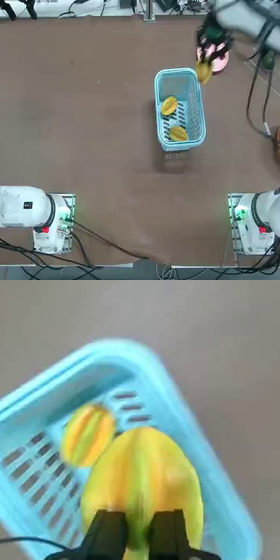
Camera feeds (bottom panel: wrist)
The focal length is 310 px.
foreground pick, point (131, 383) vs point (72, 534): point (72, 534)
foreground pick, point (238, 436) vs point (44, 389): point (44, 389)
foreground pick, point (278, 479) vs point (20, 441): point (20, 441)
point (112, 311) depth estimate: 466 mm
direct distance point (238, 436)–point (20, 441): 333 mm
